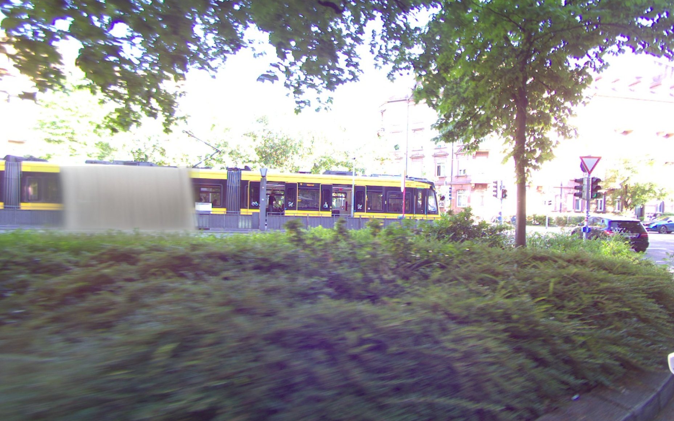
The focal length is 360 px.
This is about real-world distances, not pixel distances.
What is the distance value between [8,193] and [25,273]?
19917 millimetres

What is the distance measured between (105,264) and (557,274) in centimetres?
537

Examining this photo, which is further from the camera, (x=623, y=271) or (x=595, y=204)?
(x=595, y=204)

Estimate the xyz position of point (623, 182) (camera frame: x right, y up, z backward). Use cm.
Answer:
(3313, 305, -4112)

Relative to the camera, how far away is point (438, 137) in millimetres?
10887

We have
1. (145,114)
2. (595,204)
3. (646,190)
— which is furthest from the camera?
(595,204)

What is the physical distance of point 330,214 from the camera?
23823 mm

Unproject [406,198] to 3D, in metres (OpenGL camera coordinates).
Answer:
(4.46, 0.74, -22.83)

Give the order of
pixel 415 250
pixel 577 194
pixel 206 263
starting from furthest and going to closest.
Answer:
1. pixel 577 194
2. pixel 415 250
3. pixel 206 263

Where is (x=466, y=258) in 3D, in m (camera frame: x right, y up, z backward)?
(1.92, -0.68, -5.28)

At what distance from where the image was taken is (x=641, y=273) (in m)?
4.46

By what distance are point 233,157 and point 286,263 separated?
33212mm

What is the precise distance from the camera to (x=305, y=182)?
21.2m

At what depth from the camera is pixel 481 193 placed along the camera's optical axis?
42.6 meters

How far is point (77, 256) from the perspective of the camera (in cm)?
498

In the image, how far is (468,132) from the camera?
751cm

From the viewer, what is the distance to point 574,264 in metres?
4.70

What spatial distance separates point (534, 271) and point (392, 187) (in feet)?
57.5

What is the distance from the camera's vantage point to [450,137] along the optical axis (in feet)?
36.7

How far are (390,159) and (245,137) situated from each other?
21.4 meters

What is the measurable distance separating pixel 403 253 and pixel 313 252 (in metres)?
1.52

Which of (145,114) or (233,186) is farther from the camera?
(233,186)

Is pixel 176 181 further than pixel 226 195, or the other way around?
pixel 226 195
